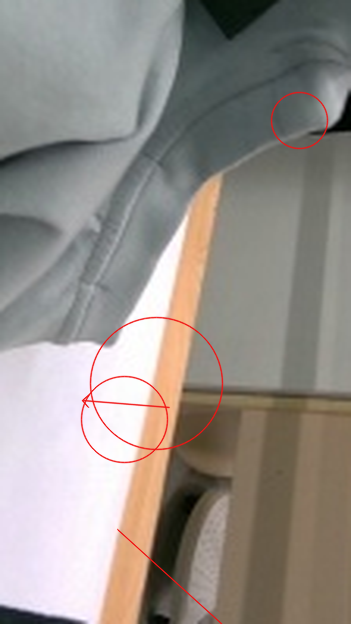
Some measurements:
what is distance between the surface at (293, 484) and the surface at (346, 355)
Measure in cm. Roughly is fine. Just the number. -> 28
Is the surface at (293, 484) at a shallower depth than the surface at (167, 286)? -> No.
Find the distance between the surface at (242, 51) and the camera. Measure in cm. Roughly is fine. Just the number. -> 19
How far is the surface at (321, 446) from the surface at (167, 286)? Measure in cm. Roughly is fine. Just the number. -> 99
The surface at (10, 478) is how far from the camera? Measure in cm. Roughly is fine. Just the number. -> 33
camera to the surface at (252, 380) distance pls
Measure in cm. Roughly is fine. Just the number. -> 151
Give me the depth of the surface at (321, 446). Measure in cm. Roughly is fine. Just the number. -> 142
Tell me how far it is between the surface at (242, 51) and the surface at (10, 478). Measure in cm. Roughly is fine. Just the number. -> 23
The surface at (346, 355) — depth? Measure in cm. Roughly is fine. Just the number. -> 146
